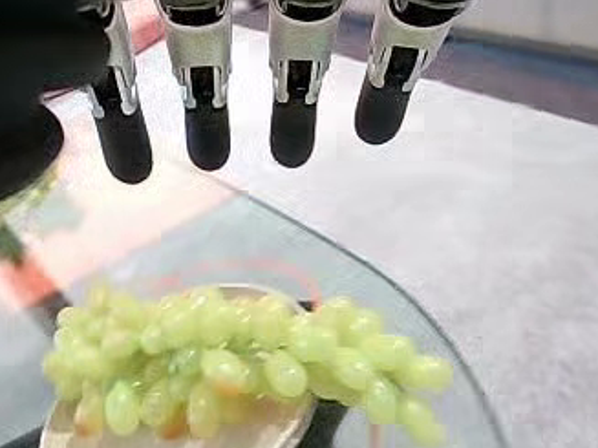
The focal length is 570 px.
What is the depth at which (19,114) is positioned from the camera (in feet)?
0.21

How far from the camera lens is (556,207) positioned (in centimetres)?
99.0

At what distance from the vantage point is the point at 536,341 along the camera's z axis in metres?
0.78

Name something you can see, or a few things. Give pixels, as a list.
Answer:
- grapes [242,362]

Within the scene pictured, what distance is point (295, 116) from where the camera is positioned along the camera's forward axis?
0.18 meters

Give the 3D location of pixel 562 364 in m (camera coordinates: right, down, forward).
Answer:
(0.335, 0.182, 0.743)

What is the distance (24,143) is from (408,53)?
0.395 ft

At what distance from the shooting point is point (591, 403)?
692 mm

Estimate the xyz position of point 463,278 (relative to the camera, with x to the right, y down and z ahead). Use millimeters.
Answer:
(254, 89, 905)

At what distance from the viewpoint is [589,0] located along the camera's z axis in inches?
46.85

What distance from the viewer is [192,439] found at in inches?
9.90

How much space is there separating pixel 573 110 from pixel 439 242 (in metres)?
0.44

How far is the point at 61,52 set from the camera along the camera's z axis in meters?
0.07

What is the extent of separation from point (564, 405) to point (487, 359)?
107 mm
